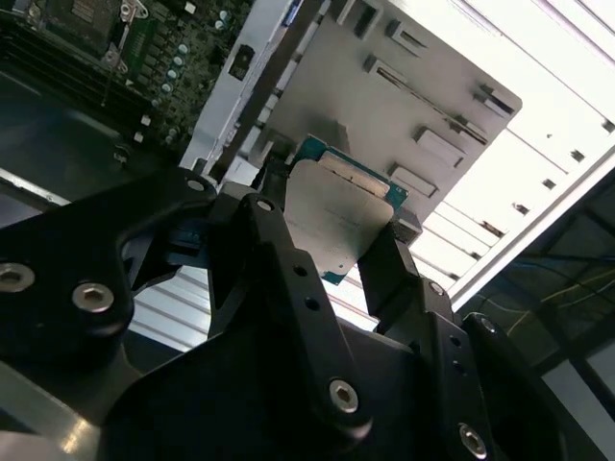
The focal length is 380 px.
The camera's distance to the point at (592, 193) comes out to 50in.
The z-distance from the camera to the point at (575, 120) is 16in.
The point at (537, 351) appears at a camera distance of 66in.
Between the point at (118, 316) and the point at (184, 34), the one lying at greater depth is the point at (184, 34).
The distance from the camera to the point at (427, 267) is 20in.
